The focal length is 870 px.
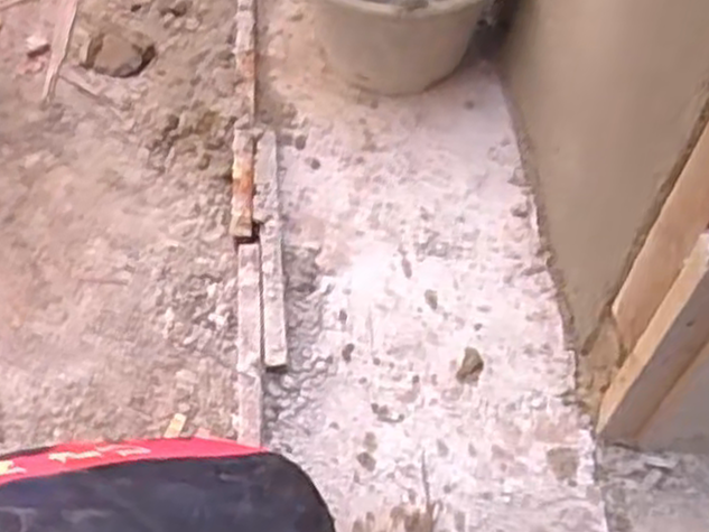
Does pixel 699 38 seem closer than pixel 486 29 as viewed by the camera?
Yes

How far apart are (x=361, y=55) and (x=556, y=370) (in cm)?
37.4

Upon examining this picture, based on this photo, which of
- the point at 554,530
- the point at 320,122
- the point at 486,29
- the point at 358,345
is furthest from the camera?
the point at 486,29

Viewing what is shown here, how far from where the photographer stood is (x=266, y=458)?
1.976 feet

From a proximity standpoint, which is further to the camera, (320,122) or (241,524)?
(320,122)

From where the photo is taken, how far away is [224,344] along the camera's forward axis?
2.734 feet

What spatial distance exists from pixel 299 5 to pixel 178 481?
0.69 metres

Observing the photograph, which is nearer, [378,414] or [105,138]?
[378,414]

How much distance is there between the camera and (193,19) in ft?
3.60

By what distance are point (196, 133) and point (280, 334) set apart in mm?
288

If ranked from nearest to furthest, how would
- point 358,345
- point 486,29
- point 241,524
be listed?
point 241,524, point 358,345, point 486,29

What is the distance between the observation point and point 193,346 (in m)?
0.83

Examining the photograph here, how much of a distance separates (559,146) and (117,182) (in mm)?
468

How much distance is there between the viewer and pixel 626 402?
2.405ft

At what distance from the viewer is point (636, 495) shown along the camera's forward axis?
76.8 cm

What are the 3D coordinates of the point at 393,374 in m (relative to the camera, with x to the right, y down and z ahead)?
(0.034, 0.098, 0.802)

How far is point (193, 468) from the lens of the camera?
56.2 centimetres

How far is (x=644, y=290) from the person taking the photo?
0.67m

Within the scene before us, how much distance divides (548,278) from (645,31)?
27.8 centimetres

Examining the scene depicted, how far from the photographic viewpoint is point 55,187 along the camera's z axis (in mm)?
936

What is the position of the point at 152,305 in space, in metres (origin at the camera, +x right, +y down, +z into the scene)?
(-0.199, 0.038, 0.848)

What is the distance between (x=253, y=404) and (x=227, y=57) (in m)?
0.43

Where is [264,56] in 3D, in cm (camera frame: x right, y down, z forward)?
(-10.7, -24.8, 101.6)
